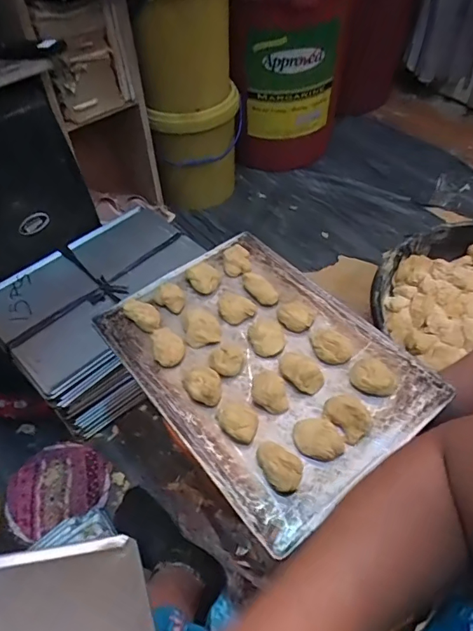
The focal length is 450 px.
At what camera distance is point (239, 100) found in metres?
1.335

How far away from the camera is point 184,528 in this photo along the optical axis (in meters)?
0.816

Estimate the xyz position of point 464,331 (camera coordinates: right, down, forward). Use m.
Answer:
(0.469, 0.032, 0.917)

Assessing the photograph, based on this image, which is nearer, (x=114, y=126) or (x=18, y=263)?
(x=18, y=263)

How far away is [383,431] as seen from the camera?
22.57 inches

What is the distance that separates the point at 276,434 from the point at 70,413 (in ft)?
1.586

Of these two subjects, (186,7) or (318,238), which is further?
(318,238)

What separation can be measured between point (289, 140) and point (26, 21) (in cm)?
82.8

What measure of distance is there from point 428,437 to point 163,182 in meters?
1.193

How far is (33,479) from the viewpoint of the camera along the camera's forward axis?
865 millimetres

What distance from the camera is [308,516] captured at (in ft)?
1.674

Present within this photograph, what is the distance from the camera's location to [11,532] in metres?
0.817

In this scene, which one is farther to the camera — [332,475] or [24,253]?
[24,253]

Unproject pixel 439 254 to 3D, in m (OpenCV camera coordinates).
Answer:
(0.487, -0.146, 1.068)

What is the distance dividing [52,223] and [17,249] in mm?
96

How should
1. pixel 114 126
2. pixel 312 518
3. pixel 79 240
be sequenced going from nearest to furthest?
1. pixel 312 518
2. pixel 79 240
3. pixel 114 126

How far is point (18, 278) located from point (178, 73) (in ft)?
2.122

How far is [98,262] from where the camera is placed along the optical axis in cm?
106.4

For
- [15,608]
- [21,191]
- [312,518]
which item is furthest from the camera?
[21,191]

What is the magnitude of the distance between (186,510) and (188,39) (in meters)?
1.051

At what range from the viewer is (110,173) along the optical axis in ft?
4.465

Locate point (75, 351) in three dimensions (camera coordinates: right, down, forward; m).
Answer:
(-0.316, 0.070, 0.873)

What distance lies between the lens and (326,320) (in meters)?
0.703
